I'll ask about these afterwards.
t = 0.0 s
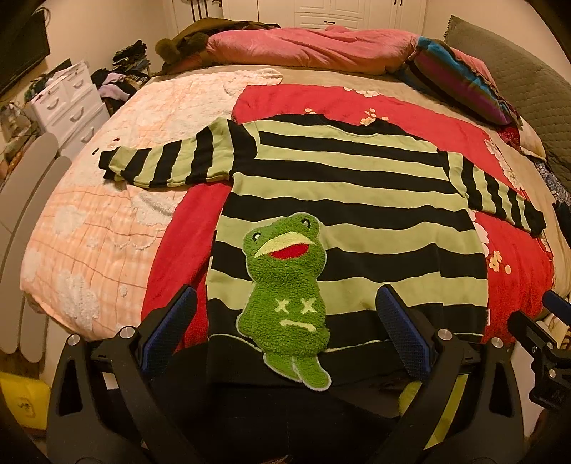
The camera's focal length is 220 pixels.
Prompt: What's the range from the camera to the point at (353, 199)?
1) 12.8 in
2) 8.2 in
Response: 1

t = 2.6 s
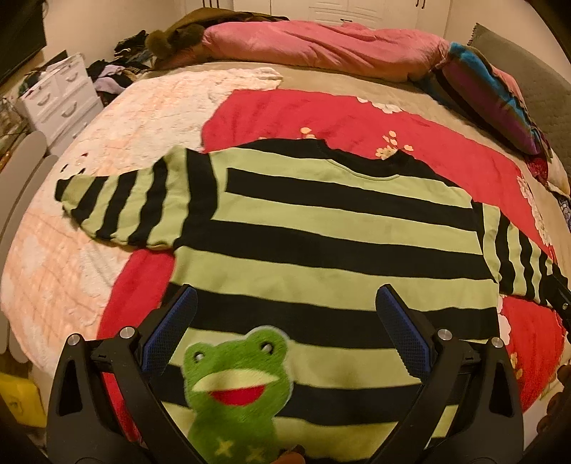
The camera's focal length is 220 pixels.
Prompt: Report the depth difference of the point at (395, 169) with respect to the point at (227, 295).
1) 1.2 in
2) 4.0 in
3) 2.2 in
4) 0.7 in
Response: 2

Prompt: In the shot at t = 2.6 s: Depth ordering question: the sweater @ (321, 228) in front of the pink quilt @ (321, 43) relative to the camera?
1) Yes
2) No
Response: 1

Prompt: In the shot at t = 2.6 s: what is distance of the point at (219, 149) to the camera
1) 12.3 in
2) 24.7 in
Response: 1

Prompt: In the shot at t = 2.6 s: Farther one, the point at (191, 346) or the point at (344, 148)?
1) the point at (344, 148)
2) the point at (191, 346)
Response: 1

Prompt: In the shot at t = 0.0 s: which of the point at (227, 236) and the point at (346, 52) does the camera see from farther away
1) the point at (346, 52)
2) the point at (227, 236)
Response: 1

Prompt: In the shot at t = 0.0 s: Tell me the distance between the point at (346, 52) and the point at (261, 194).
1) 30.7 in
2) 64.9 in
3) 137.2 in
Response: 1

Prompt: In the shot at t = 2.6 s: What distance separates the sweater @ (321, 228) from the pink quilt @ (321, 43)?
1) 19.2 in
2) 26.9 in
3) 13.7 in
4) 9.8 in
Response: 2

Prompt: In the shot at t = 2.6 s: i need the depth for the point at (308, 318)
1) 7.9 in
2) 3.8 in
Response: 1

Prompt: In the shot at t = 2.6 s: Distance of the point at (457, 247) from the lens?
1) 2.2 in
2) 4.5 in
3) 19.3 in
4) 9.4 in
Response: 4

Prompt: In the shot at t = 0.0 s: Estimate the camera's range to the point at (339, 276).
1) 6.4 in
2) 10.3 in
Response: 2

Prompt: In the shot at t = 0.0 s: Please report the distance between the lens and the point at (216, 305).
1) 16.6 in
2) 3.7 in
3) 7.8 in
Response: 3

